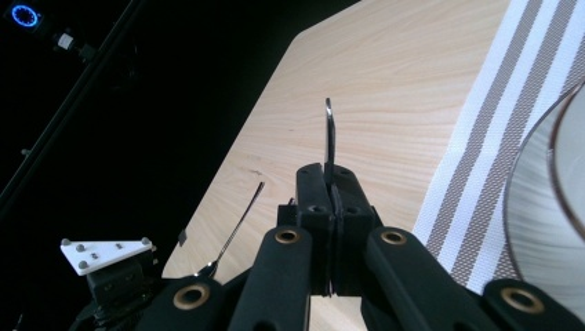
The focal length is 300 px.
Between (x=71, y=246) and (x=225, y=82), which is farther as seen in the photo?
(x=225, y=82)

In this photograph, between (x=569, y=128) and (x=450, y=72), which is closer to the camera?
(x=569, y=128)

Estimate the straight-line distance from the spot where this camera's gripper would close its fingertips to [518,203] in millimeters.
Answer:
113

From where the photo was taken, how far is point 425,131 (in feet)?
0.855

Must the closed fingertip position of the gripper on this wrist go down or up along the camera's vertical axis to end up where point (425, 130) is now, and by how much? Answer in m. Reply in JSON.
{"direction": "up", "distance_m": 0.037}

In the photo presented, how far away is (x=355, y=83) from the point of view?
39.0 cm

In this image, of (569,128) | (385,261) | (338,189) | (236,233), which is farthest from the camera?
(236,233)

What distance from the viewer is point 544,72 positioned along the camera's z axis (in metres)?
0.204

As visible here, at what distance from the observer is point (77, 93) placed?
96.6 cm

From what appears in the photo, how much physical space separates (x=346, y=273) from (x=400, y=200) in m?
0.181

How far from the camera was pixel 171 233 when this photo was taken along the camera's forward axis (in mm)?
1185

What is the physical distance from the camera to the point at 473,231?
18.9 centimetres

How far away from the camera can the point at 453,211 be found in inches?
8.10

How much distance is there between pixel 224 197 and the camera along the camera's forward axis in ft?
1.787

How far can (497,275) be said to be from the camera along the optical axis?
16.9 cm

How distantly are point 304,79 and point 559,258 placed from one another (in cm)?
45.0

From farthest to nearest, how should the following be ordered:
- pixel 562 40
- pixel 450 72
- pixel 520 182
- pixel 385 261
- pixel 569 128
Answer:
1. pixel 450 72
2. pixel 562 40
3. pixel 520 182
4. pixel 569 128
5. pixel 385 261

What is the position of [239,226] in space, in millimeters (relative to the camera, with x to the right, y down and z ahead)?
(-78, 91, 445)

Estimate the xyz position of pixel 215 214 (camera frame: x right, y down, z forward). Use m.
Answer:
(-0.137, 0.088, 0.539)

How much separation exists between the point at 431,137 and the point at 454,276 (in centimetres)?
11.6

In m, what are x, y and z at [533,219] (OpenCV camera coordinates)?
(0.119, 0.027, 0.147)

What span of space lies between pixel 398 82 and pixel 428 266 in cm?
29.8

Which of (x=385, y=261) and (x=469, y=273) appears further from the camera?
(x=469, y=273)

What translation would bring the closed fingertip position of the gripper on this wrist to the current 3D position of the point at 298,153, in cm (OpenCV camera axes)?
(0.0, -2.2, 30.1)

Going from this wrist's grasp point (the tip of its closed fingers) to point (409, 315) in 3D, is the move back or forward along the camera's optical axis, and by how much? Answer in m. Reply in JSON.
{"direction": "back", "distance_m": 0.061}

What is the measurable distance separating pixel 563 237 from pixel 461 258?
0.056 meters

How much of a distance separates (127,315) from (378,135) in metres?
0.299
